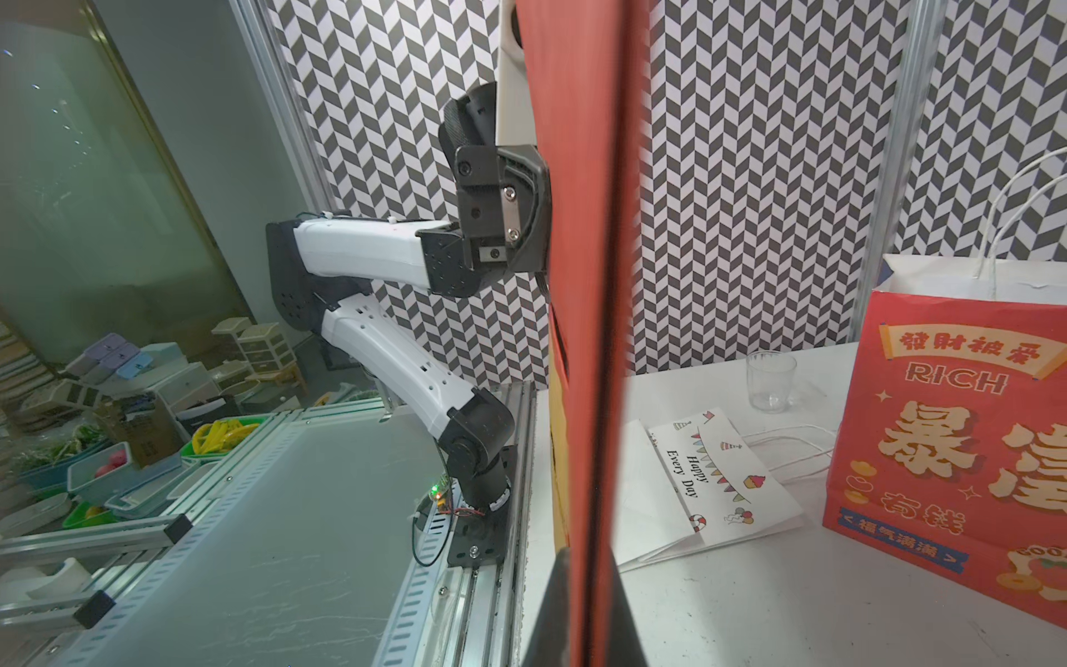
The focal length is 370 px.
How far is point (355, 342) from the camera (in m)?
0.43
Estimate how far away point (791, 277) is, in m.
0.76
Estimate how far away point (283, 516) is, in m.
0.54
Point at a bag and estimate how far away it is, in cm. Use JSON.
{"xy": [946, 482], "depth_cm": 32.4}
